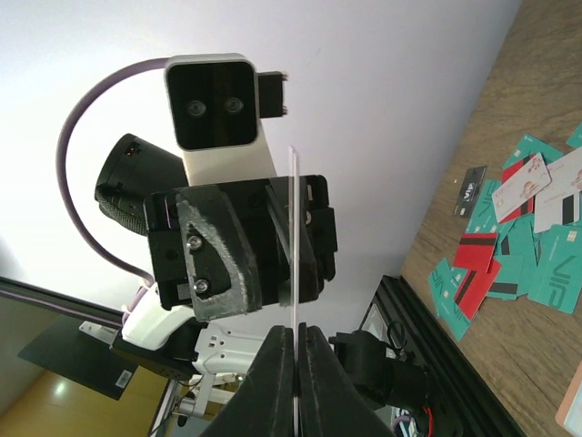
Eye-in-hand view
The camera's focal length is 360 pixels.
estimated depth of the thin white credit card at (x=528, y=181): 44.0 centimetres
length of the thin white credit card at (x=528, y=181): 8.3 centimetres
